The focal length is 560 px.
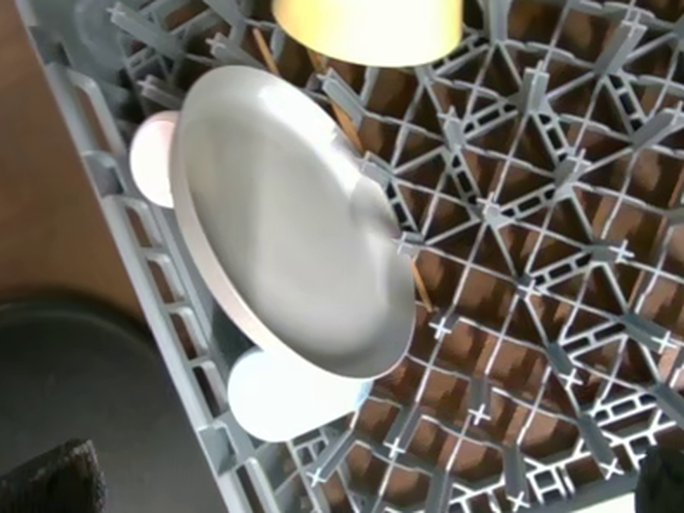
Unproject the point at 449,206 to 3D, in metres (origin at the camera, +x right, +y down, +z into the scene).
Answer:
(0.076, -0.035, 0.392)

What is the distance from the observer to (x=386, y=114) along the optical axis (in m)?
0.406

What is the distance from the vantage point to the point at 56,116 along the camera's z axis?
49.2 cm

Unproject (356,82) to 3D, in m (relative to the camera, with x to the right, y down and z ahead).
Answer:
(0.011, -0.128, 0.415)

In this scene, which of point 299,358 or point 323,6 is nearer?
point 299,358

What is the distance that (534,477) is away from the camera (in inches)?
15.07

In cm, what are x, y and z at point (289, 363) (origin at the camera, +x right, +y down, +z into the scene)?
(-2.4, 4.9, 25.6)

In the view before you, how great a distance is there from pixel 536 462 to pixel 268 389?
0.197m

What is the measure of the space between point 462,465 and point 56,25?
0.417m

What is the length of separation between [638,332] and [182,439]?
0.354 meters

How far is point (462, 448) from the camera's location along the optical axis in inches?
15.71

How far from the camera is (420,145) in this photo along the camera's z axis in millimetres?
399

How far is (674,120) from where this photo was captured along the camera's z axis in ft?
1.118

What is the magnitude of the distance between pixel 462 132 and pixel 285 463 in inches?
10.74

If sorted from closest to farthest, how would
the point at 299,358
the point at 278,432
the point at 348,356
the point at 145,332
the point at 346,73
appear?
the point at 299,358 < the point at 348,356 < the point at 278,432 < the point at 346,73 < the point at 145,332

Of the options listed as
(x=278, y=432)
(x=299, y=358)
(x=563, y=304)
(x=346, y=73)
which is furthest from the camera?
(x=346, y=73)

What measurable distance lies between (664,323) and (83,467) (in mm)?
371

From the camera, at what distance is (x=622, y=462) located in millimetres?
366

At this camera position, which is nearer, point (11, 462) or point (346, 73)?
point (346, 73)

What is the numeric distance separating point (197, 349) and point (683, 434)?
326mm

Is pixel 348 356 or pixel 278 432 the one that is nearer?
pixel 348 356

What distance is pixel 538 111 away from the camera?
14.54 inches

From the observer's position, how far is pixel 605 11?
35.8 cm
